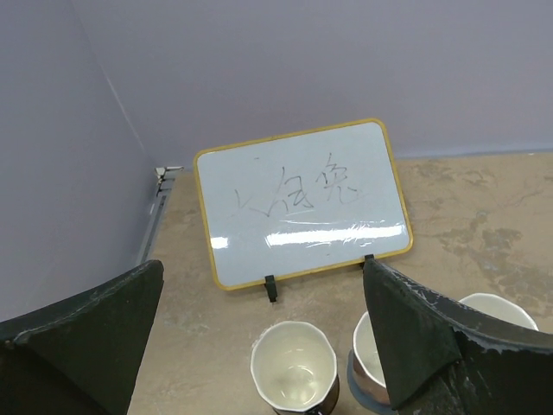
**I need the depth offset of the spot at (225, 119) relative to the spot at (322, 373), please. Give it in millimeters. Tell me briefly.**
Looks like 271 mm.

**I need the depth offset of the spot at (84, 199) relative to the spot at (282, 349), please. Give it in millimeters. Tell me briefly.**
Looks like 120 mm.

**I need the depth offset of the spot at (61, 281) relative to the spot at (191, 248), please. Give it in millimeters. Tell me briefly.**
Looks like -132 mm.

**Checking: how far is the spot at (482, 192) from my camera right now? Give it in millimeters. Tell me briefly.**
Looks like 583 mm.

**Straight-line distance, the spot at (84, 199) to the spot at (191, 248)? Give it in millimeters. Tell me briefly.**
Roughly 178 mm in a straight line.

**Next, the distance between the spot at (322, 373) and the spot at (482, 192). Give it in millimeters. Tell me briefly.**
433 mm or so.

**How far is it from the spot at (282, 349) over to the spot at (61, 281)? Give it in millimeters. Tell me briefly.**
304 mm or so.

